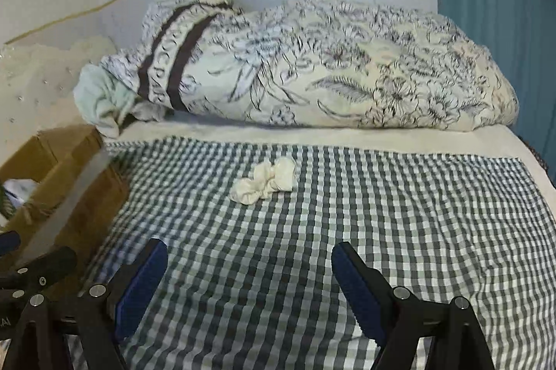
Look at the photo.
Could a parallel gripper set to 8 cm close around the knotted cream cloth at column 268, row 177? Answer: Yes.
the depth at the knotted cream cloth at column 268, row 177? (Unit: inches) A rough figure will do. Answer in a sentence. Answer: Relative to the camera, the knotted cream cloth at column 268, row 177 sits at a depth of 13 in.
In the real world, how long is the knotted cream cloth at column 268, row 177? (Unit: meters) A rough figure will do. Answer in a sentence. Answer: Physically, the knotted cream cloth at column 268, row 177 is about 0.09 m in length.
